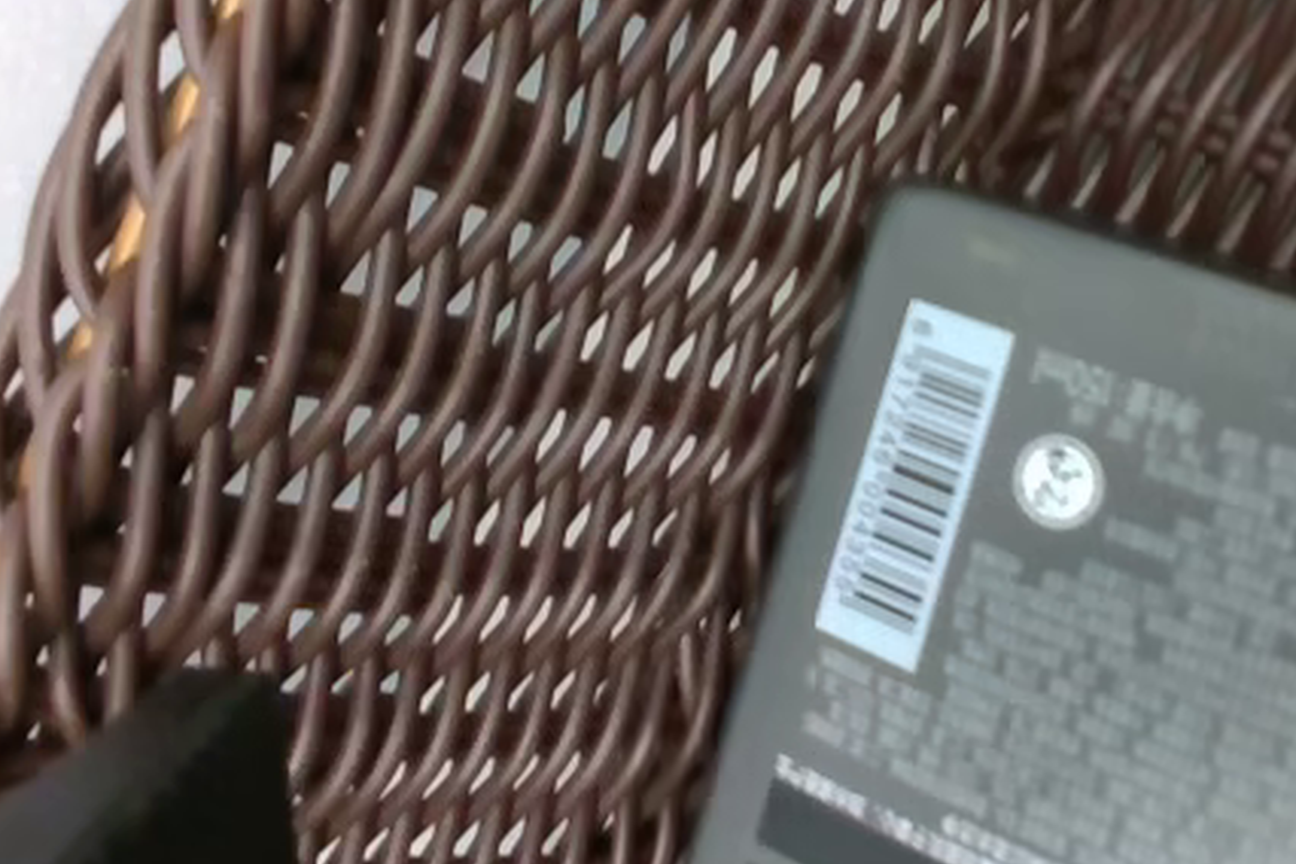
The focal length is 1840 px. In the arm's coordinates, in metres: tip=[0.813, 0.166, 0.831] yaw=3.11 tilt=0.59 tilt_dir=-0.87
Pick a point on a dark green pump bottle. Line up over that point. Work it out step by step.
Dark green pump bottle: at (1151, 597)
Going straight down, the gripper lands at: (1073, 621)
Gap right in the image: about 0.007 m
Gap up in the image: about 0.002 m
Image right, in the arm's axes = (cos(yaw), sin(yaw)) = (cos(3.11), sin(3.11)) = (-1.000, 0.032)
Image up, in the arm's axes = (-sin(yaw), cos(yaw)) = (-0.032, -1.000)
Move = gap right * image right + gap up * image up = 0.007 * (-1.000, 0.032) + 0.002 * (-0.032, -1.000) = (-0.007, -0.002) m
New position = tip + move = (0.813, 0.166) + (-0.007, -0.002) = (0.806, 0.164) m
Length of the move = sqrt((-0.007)^2 + (-0.002)^2) = 0.007 m
Lined up to begin with (within 0.02 m)? 0.007 < 0.02, so yes
